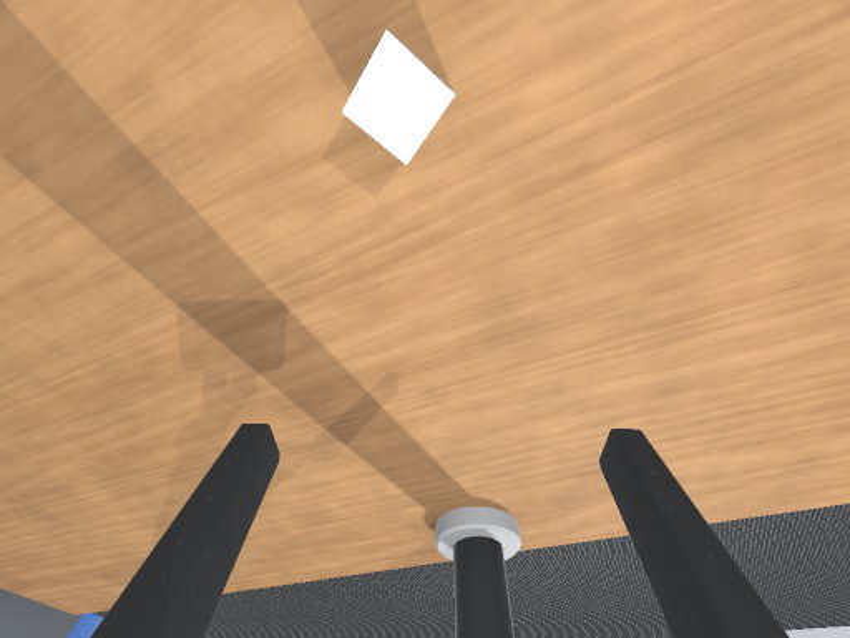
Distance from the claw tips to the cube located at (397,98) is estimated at 12 centimetres.
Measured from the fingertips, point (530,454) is 24 centimetres away.
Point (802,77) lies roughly 22 centimetres from the fingertips.
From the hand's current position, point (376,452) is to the left.
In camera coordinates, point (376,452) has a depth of 32 centimetres.
